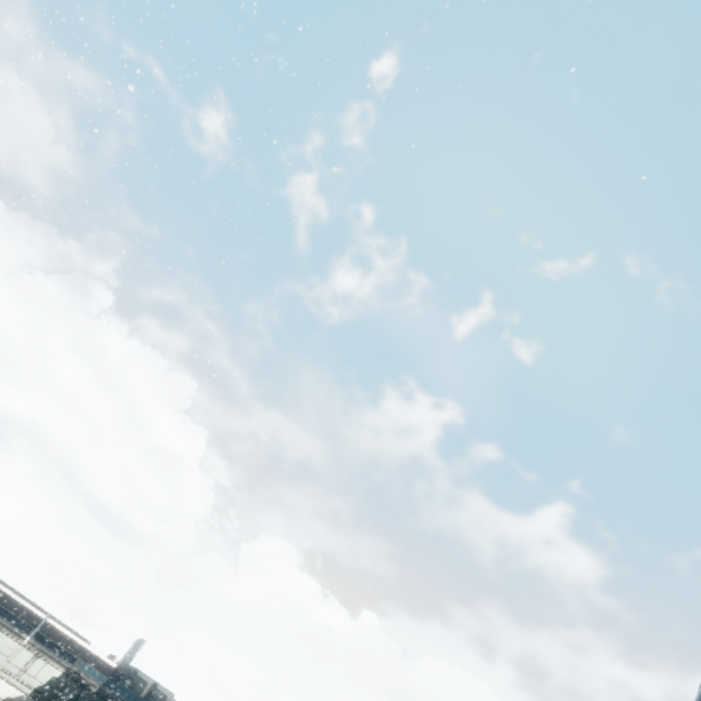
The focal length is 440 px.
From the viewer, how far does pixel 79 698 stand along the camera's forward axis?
28044mm

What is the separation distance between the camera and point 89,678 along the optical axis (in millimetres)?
29220

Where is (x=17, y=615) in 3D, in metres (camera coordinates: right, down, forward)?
(-22.23, 18.11, 30.07)

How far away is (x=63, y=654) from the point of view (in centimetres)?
3371

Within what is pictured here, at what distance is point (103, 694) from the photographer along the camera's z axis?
2893 centimetres

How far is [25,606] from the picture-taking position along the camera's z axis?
3130 centimetres

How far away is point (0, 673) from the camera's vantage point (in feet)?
88.4

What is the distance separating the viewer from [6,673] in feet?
88.7

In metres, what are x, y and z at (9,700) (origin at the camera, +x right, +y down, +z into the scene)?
(-20.44, 21.32, 26.55)

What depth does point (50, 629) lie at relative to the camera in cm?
3089

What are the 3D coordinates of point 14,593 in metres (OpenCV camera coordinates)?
(-23.76, 17.61, 32.03)

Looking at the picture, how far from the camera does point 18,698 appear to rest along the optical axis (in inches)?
1054
